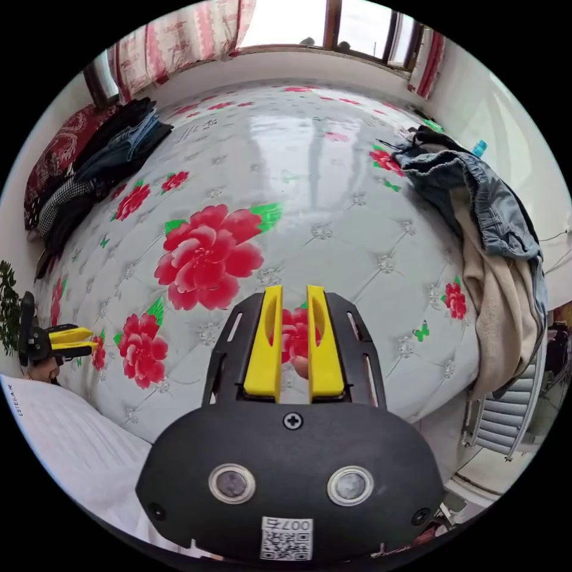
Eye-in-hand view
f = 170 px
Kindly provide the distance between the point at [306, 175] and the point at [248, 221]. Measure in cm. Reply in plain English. A straight line from the point at [306, 175] to the point at [248, 221] would be 15.3 cm long.
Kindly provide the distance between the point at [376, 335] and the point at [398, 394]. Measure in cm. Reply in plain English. A straight line from the point at [376, 335] to the point at [398, 394] would be 9.3 cm long.
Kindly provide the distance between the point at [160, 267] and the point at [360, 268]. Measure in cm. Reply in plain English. A straight line from the point at [160, 267] to the point at [360, 268] would be 30.7 cm long.
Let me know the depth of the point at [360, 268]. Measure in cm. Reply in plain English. Along the camera's viewing axis, the point at [360, 268] is 21.9 cm out.
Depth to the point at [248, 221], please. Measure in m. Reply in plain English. From the lens, the point at [248, 221] is about 0.241 m away.
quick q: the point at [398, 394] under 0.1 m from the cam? No
